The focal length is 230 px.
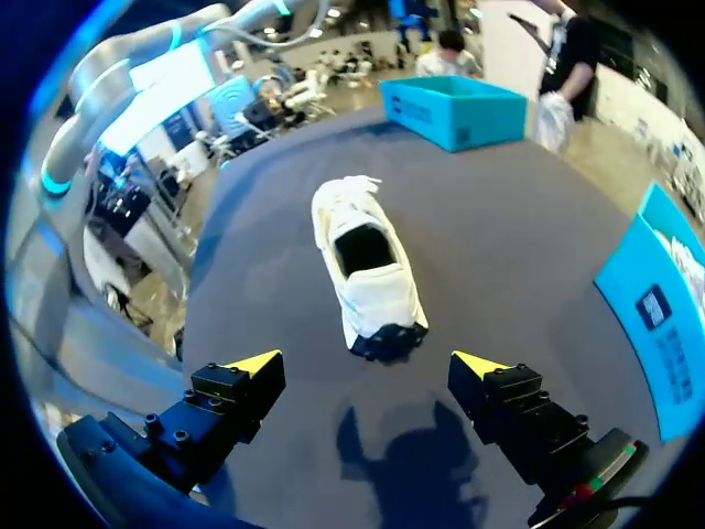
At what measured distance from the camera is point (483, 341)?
230 millimetres

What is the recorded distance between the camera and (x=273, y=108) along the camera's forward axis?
2.072m

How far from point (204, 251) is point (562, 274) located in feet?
2.202

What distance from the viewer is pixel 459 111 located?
0.388 meters

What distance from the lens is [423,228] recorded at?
344 mm

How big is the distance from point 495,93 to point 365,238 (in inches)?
27.70

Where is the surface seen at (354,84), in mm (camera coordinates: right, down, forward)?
(-331, -4603, 4347)

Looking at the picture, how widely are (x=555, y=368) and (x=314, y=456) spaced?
28.7 centimetres

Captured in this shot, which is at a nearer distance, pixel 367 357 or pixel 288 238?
pixel 367 357

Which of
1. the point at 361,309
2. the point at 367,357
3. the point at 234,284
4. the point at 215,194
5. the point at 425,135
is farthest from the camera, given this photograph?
the point at 215,194

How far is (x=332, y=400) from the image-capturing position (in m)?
0.221

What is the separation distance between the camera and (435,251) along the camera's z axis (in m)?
0.315

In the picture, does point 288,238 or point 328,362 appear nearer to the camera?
point 328,362

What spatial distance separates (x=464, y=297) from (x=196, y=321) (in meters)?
0.421

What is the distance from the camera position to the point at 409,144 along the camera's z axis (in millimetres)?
523

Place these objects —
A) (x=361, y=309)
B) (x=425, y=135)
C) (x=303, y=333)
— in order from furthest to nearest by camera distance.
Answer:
(x=425, y=135) > (x=303, y=333) > (x=361, y=309)

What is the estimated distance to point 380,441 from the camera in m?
0.187

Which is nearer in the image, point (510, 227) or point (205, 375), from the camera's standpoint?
point (205, 375)

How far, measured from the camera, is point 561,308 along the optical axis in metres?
0.224

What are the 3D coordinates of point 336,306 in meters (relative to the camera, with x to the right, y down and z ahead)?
(-0.039, 0.046, 0.291)

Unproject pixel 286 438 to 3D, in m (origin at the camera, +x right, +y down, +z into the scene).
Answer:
(-0.090, 0.186, 0.197)

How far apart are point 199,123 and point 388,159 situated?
4.650 meters

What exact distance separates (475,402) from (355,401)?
17.1 centimetres
